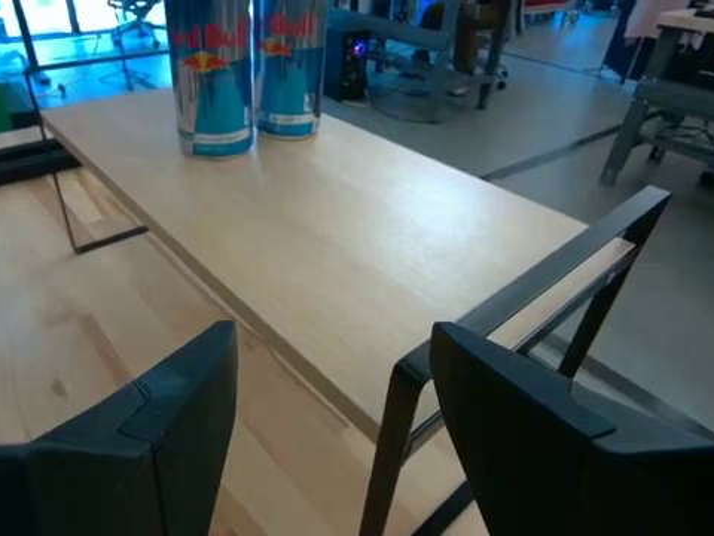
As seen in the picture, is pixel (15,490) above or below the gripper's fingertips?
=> below
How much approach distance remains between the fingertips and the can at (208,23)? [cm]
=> about 22.5 cm
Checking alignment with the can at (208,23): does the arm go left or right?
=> left
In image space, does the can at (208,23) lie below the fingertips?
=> no
